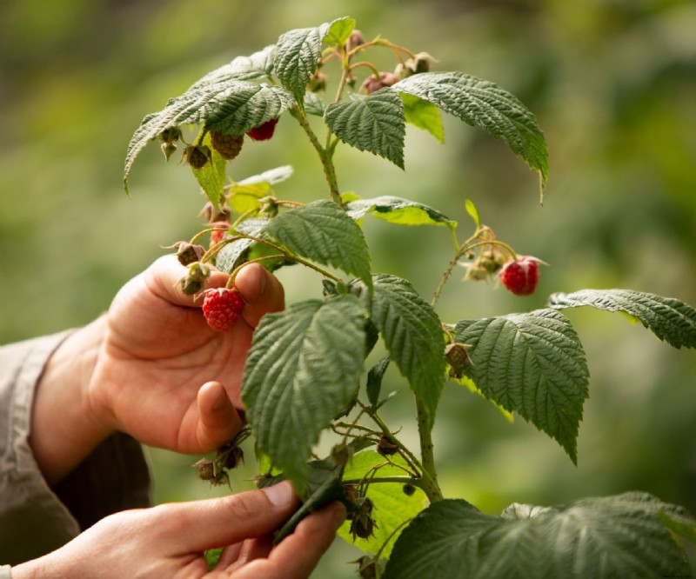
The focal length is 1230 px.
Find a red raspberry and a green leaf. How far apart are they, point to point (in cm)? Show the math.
Red raspberry: pixel (222, 308), depth ≈ 55.6 cm
Green leaf: pixel (303, 376), depth ≈ 50.4 cm
Gap across the image ≈ 4.7 cm
Depth gap = 55.6 - 50.4 = 5.2 cm
Straight-line distance = √(gap across the image² + depth gap²) = √(4.7² + 5.2²) = 7.0 cm
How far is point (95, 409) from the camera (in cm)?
77.7
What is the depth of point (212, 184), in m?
0.594
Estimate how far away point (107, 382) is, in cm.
74.0
